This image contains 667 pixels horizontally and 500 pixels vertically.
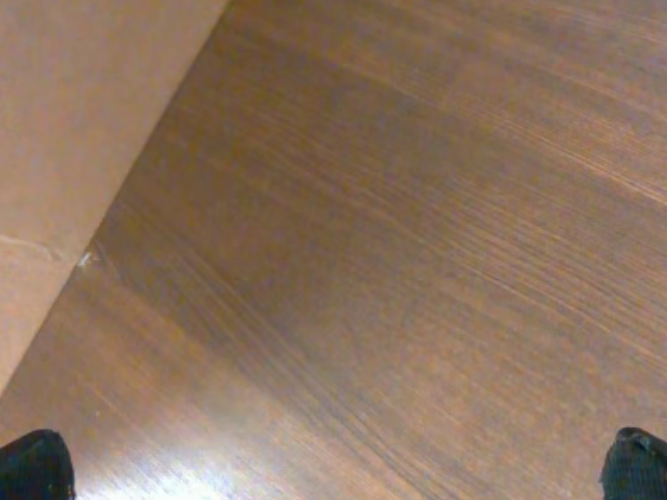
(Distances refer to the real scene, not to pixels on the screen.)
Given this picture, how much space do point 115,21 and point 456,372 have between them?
403 millimetres

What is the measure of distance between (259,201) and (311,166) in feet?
0.186

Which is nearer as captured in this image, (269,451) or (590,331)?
(590,331)

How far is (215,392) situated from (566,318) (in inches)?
11.37

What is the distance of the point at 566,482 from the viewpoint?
36.6 cm

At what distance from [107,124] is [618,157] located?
1.421 feet

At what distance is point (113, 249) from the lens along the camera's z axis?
21.09 inches

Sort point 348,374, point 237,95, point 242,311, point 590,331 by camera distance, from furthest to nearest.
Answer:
1. point 237,95
2. point 242,311
3. point 348,374
4. point 590,331

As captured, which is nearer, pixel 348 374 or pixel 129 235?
pixel 348 374

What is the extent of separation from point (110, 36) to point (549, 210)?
39.0cm

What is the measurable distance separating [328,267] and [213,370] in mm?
134

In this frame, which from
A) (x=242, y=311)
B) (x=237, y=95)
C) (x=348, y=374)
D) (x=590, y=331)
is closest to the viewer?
(x=590, y=331)

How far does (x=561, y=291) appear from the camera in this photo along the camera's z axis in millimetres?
392

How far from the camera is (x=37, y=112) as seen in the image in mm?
453

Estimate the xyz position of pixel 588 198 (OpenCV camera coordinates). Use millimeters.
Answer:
(188, -38, 400)

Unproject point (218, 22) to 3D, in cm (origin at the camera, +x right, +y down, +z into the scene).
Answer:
(-11.4, -22.5, 54.9)

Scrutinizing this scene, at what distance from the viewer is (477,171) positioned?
1.417ft

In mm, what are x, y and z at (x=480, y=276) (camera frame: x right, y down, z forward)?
(111, 20, 413)

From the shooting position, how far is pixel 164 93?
0.541m

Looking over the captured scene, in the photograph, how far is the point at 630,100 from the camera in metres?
0.404

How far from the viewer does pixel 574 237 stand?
39.7 cm

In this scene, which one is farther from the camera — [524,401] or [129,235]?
[129,235]

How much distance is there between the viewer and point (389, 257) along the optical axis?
1.446 feet
